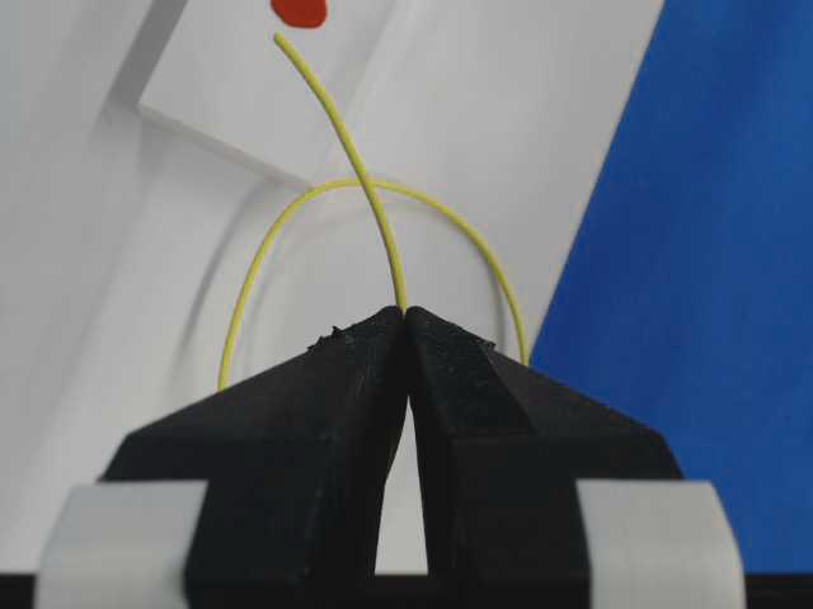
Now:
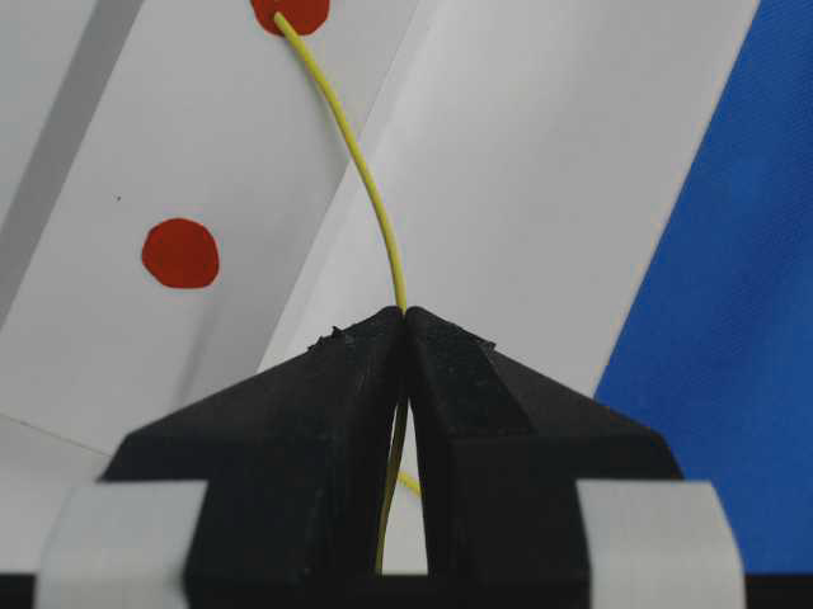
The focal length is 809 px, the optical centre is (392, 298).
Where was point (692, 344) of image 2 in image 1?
[675, 138]
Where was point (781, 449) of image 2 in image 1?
[751, 227]
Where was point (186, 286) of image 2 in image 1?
[301, 28]
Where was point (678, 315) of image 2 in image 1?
[663, 115]
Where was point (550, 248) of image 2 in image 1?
[564, 44]
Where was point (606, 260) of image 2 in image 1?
[607, 57]
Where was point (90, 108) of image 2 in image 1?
out of view
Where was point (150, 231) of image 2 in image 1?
out of view
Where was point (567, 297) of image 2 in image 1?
[578, 82]
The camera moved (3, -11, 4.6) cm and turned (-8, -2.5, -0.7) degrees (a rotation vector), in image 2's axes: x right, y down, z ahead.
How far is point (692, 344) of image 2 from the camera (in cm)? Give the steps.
In image 1: (675, 138)
Lens distortion: small
Without the rotation = (675, 138) rotated by (8, 2.5, 0.7) degrees = (730, 17)
Parallax in y = 17 - 344 = -327 px
Pixels from centre = 17 - 298 = -281 px
Depth = (focal length * move down - pixels from centre * move ahead) / parallax = (809 * (-11) - (-281) * 4.6) / (-327) = (-8899 - (-1292.6)) / (-327) = -7606.4 / (-327) = 23.3 cm
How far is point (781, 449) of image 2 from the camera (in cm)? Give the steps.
In image 1: (751, 227)
Lens distortion: small
Without the rotation = (751, 227) rotated by (8, 2.5, 0.7) degrees = (804, 113)
Parallax in y = 113 - 449 = -336 px
Pixels from centre = 113 - 298 = -185 px
Depth = (focal length * move down - pixels from centre * move ahead) / parallax = (809 * (-11) - (-185) * 4.6) / (-336) = (-8899 - (-851)) / (-336) = -8048 / (-336) = 24.0 cm
